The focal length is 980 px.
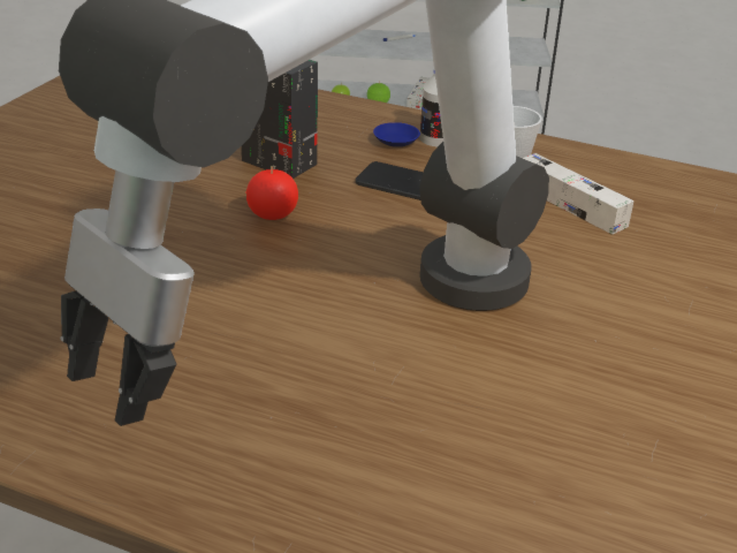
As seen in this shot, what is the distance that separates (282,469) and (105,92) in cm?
42.9

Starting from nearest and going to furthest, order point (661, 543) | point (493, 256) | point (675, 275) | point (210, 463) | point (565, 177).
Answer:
point (661, 543)
point (210, 463)
point (493, 256)
point (675, 275)
point (565, 177)

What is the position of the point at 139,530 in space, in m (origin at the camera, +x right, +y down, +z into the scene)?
(-0.209, 0.232, 0.893)

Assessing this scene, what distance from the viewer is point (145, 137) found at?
698mm

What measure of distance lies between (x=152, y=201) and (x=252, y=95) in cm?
11.4

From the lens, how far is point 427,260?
48.51 inches

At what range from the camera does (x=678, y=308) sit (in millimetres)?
1227

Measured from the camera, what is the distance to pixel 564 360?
3.705 feet

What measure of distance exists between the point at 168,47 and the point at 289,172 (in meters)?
0.805

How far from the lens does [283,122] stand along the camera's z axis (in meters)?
1.433

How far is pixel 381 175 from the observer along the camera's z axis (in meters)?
1.480

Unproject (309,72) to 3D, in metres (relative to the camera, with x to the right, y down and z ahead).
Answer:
(-0.086, -0.297, 1.418)

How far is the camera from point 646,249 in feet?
4.408

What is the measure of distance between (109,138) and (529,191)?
1.878 ft

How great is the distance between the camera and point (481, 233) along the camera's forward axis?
1156 mm

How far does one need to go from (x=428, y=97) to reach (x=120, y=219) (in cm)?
87.7

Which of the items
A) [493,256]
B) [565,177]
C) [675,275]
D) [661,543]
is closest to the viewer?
[661,543]

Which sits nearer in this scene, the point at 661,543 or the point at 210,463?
the point at 661,543

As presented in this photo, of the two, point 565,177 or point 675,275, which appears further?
point 565,177

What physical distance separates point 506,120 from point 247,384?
0.408 m

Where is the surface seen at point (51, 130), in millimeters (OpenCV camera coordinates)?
(-515, -237, 1587)

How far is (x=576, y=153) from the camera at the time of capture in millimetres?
1587
